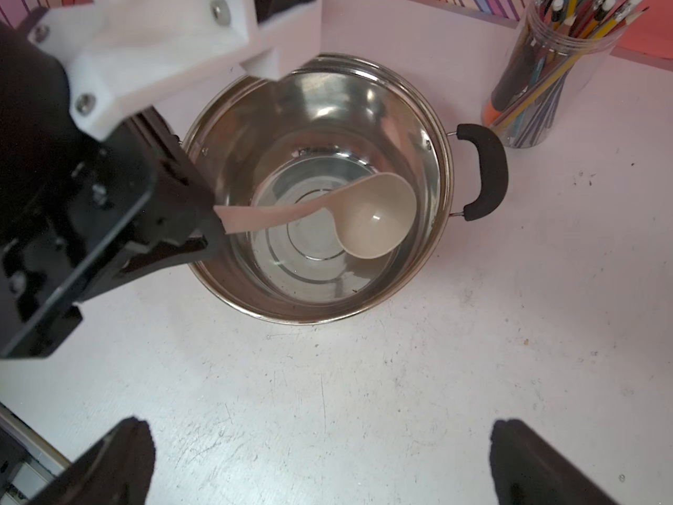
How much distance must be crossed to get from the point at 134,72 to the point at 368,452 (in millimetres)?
367

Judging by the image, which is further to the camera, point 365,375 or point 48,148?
point 365,375

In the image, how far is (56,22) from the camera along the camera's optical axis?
107 mm

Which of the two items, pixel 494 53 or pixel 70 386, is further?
pixel 494 53

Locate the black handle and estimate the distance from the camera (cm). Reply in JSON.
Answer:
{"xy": [486, 170], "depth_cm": 30.6}

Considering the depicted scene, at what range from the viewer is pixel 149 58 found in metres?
0.100

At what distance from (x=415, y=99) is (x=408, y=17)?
0.905ft

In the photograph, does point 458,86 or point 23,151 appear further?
point 458,86

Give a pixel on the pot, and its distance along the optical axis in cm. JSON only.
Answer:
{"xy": [385, 98], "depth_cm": 36.2}

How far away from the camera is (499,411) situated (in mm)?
365

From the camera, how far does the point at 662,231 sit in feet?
1.313

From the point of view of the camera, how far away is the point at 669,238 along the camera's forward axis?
0.398 meters

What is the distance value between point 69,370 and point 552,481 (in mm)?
503

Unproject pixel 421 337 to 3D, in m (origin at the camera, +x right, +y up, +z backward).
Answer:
(0.092, -0.085, -0.391)

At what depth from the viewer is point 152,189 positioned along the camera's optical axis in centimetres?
9.1

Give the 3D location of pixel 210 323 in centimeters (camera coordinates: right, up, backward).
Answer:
(-15.0, -7.7, -41.6)

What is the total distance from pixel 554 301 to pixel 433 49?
1.167ft

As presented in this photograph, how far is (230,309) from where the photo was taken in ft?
1.373

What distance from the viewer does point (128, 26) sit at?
0.101 m
